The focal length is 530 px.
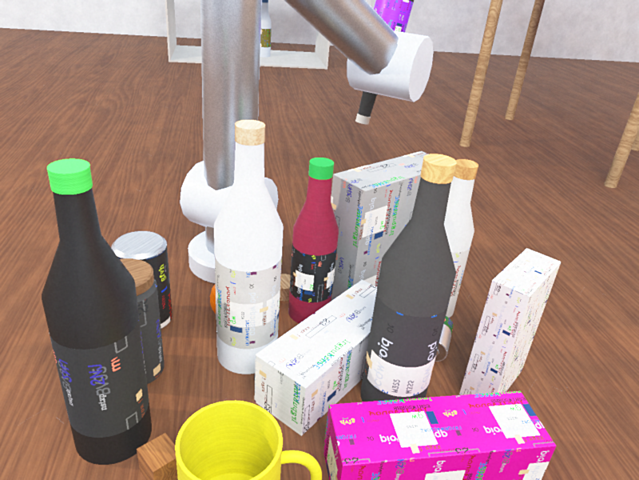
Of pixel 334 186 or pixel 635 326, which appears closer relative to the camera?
pixel 334 186

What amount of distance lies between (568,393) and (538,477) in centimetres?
17.2

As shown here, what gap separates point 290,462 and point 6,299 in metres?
0.51

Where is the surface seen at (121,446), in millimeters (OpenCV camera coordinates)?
(-195, 202, 515)

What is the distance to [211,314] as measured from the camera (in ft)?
2.42

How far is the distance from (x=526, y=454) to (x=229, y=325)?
13.29 inches

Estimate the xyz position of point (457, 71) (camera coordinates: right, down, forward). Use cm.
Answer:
(61.9, -75.5, 235.8)

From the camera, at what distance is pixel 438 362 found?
0.69 meters

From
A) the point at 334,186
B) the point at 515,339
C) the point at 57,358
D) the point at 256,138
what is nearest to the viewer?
the point at 57,358

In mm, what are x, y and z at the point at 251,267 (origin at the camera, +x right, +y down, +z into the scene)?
(-74, 30, 566)

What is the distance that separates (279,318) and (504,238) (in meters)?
0.50

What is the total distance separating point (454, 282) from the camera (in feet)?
2.42

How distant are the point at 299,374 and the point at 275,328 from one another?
0.10 m

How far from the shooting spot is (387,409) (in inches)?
20.49

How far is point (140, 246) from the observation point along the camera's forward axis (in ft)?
2.12

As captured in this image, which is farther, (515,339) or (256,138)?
(515,339)

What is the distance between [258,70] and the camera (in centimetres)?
69.7

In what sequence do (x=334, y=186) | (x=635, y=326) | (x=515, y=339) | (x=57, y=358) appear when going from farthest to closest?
(x=635, y=326), (x=334, y=186), (x=515, y=339), (x=57, y=358)

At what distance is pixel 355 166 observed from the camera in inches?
49.92

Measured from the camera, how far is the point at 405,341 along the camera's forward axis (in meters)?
0.54

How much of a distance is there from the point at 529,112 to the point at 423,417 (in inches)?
62.56

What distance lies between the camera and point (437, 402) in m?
0.53

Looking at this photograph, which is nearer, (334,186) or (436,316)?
(436,316)
